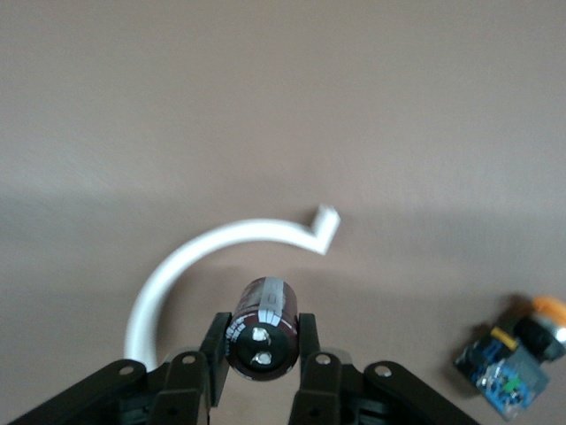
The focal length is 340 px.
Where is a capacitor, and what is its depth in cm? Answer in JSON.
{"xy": [262, 336], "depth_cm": 13.3}
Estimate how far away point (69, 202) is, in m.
0.217
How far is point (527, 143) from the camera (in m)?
0.239
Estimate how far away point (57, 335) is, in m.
0.218
